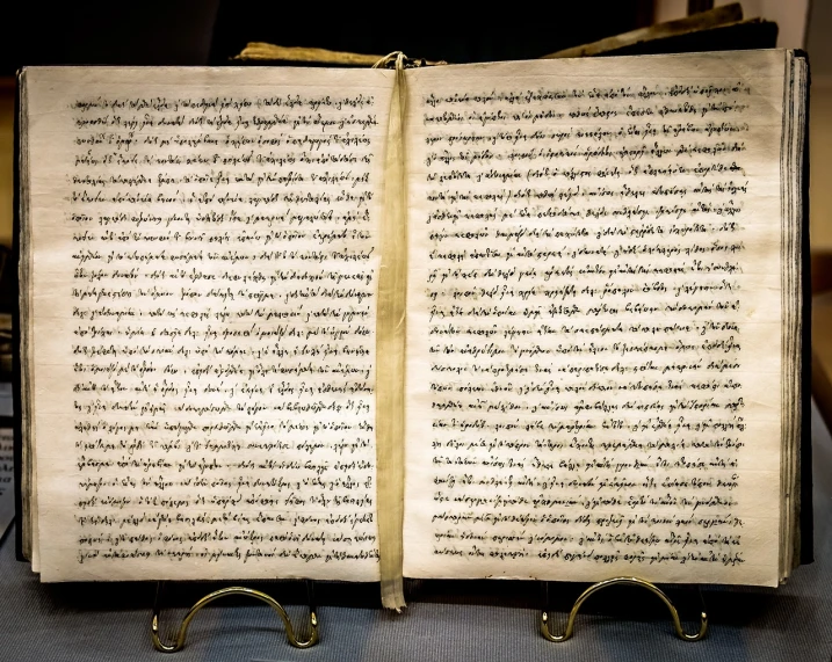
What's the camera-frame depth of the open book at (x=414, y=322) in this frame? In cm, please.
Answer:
~47.7 centimeters
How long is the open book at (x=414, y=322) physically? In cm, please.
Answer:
~34.6 centimeters
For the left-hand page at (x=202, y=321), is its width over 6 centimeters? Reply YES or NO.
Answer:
YES
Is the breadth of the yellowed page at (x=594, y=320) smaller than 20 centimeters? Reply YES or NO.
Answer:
YES
